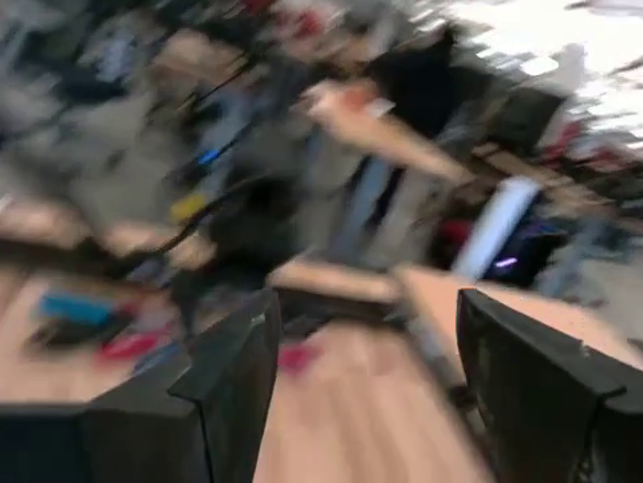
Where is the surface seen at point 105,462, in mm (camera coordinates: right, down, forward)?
(-19, 19, 38)

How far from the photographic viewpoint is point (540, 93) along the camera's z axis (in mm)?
3634

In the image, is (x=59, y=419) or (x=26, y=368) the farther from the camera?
(x=26, y=368)

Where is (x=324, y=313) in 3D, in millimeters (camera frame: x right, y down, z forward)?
(6, 126, 771)

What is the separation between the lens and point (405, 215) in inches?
150.99

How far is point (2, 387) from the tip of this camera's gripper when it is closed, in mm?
502

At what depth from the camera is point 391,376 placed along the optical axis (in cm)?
70.9

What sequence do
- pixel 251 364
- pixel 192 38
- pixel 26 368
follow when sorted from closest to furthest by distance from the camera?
pixel 251 364
pixel 26 368
pixel 192 38

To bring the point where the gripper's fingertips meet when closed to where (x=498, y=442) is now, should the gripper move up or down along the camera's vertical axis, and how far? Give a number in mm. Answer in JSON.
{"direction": "down", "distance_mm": 22}

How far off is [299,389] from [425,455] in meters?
0.192

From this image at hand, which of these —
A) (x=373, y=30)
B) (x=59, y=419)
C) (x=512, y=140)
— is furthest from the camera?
(x=373, y=30)

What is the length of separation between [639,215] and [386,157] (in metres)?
2.194

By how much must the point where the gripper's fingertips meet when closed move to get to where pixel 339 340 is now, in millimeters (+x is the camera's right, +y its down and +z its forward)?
(19, 150, 634)

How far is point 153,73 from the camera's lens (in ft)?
8.198

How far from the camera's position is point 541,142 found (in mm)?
3704

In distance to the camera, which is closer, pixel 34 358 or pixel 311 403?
pixel 34 358

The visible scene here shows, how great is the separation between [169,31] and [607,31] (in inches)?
144.75

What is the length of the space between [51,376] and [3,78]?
2250 millimetres

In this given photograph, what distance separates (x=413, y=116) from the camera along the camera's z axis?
3.887m

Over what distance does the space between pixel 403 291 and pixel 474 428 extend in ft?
1.258

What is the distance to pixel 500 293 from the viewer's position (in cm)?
123.2

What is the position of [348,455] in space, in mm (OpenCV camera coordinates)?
(34, 265, 541)

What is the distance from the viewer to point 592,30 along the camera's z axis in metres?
3.819

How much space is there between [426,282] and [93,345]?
78.1 centimetres

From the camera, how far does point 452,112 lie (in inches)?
154.99

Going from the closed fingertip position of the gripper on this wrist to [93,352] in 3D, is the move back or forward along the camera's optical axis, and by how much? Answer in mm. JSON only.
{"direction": "forward", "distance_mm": 418}

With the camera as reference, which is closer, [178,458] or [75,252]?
[178,458]
